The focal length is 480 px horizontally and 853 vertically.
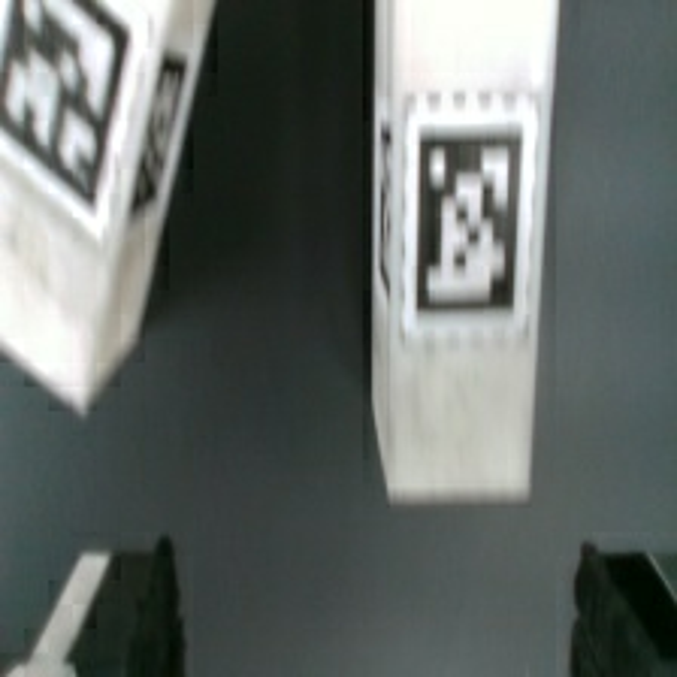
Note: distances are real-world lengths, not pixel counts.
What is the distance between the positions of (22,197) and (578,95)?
12.5 cm

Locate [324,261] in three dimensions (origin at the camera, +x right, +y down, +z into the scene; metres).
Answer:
(-0.005, -0.011, 0.124)

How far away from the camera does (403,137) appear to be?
9.1cm

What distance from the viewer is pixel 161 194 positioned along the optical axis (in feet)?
0.38

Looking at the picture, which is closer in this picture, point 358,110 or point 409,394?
point 409,394

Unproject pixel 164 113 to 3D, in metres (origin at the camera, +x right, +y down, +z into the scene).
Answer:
(-0.038, -0.026, 0.101)

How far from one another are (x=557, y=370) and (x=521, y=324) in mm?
42

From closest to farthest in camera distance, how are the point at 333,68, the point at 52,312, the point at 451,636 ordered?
the point at 52,312 < the point at 333,68 < the point at 451,636

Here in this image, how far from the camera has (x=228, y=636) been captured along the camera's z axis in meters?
0.14

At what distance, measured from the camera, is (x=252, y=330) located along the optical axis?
125mm

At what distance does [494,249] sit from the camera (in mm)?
95

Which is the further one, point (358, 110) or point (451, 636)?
point (451, 636)

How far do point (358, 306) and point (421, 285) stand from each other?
33mm

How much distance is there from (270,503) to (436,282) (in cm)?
6.3

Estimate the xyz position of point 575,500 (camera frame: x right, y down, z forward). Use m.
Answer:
(0.067, 0.027, 0.138)

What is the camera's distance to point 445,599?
0.14 meters

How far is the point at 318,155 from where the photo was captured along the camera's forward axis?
120mm

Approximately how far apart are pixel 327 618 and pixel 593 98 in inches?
4.19

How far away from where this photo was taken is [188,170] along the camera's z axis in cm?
11.8

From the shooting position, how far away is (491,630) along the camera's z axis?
5.62 inches

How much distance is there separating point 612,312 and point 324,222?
79 millimetres

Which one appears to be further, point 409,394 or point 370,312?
point 370,312

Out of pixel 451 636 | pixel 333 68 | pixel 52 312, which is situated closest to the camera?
pixel 52 312
